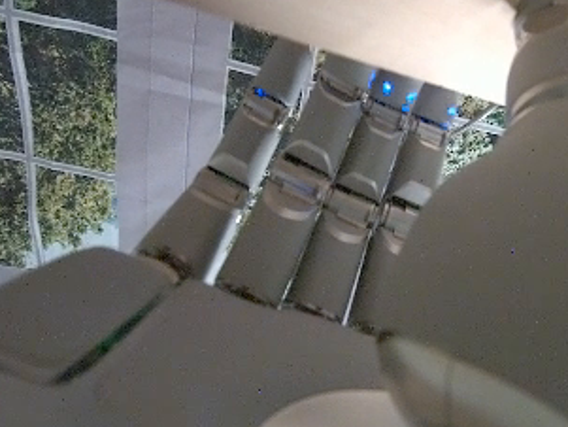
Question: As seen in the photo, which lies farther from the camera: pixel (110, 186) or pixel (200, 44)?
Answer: pixel (110, 186)

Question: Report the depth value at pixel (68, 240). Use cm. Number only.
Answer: 79.0

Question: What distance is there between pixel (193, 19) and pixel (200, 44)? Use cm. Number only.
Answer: 3.0

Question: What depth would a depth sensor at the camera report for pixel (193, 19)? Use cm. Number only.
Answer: 61.6

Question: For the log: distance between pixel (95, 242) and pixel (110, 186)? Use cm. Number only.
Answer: 10.9

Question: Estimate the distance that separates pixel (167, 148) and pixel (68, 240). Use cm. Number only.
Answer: 24.1

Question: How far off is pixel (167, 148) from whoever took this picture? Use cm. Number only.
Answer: 70.1

